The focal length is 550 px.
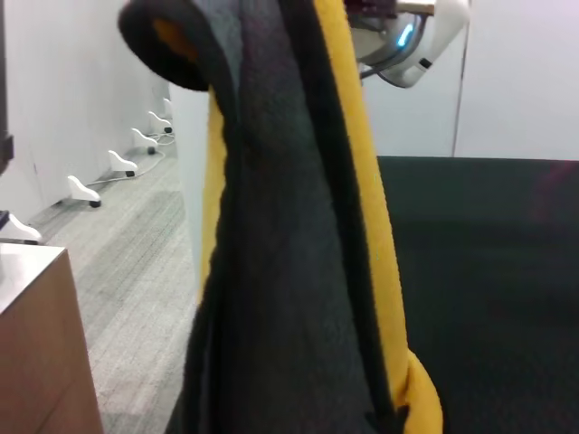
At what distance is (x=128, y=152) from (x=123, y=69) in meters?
0.47

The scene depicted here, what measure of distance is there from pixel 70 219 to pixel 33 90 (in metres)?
0.56

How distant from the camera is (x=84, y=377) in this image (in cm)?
111.1

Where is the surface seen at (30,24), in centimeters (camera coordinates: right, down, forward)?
(-107.7, -78.9, 224.8)

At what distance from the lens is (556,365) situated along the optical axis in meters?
0.37

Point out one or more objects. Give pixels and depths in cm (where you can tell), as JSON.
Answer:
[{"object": "black tablecloth", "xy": [488, 289], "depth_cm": 45.9}, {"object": "towel", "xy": [280, 271]}]

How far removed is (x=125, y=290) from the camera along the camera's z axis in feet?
6.38

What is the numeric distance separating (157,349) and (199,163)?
3.301 ft

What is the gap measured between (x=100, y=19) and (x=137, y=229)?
1.17 metres

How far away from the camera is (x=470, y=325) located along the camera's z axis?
0.41m

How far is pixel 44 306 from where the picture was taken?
37.62 inches

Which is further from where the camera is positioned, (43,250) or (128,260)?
(128,260)

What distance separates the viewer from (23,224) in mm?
2227

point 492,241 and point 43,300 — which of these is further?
point 43,300

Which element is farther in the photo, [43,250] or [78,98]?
[78,98]

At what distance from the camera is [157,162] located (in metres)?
3.15

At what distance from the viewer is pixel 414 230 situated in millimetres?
555

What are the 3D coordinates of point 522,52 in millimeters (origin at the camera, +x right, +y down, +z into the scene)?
(293, -214, 713)
